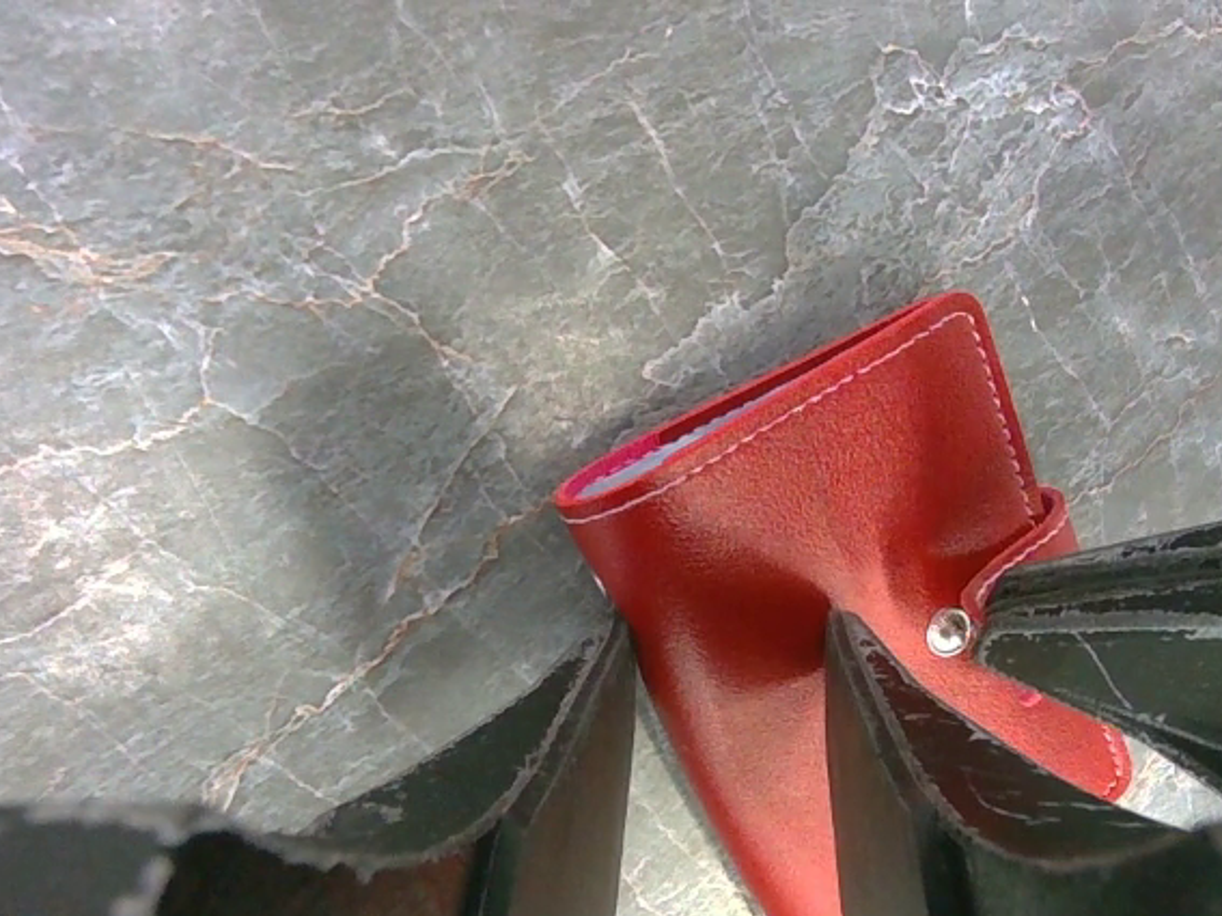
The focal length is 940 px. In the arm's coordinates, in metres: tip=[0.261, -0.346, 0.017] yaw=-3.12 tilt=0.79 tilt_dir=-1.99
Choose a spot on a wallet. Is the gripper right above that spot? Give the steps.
Wallet: pixel (835, 494)
Going straight down, the gripper lands at: (726, 636)
Gap right in the picture ≈ 0.014 m
Gap up in the picture ≈ 0.023 m
Picture right, in the arm's axes = (cos(yaw), sin(yaw)) = (cos(-3.12), sin(-3.12)) = (-1.000, -0.022)
Picture up, in the arm's axes = (-sin(yaw), cos(yaw)) = (0.022, -1.000)
Move = gap right * picture right + gap up * picture up = 0.014 * (-1.000, -0.022) + 0.023 * (0.022, -1.000) = (-0.013, -0.023) m
Target = tip + move = (0.261, -0.346) + (-0.013, -0.023) = (0.248, -0.369) m
Length of the move = sqrt((-0.013)^2 + (-0.023)^2) = 0.026 m
Lined up (within 0.02 m)? 0.026 >= 0.02, so no
